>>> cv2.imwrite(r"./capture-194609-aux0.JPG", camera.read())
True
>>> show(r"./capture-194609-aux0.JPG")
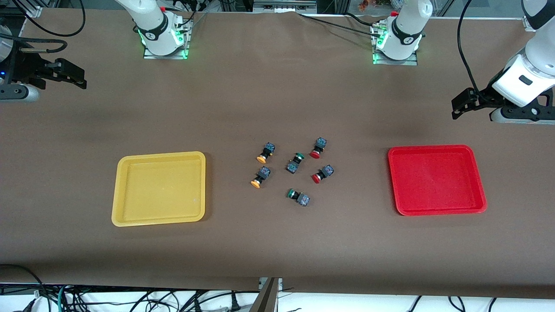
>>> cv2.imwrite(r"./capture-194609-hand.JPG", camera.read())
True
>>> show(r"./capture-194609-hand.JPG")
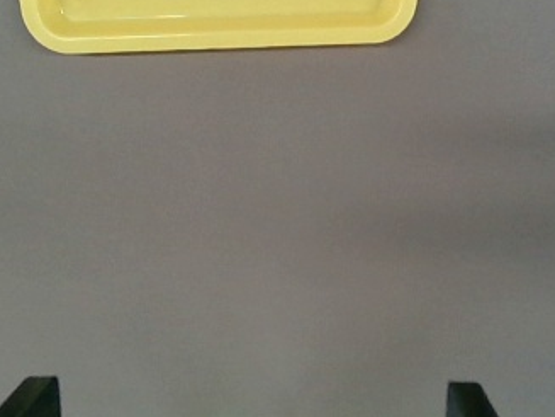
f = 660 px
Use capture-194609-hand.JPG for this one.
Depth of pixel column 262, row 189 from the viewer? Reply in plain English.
Looking through the camera, pixel column 262, row 189 is about 24.9 inches away.
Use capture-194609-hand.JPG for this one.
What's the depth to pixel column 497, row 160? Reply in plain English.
Pixel column 497, row 160 has a depth from the camera of 24.3 inches.
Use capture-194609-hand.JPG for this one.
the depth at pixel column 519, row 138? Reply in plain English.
Pixel column 519, row 138 lies at roughly 24.0 inches from the camera.
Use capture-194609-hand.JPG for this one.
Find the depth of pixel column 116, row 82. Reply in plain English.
The distance between the lens and pixel column 116, row 82 is 23.4 inches.
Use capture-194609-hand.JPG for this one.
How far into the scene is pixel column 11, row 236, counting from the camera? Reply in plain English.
Pixel column 11, row 236 appears at a camera distance of 25.8 inches.
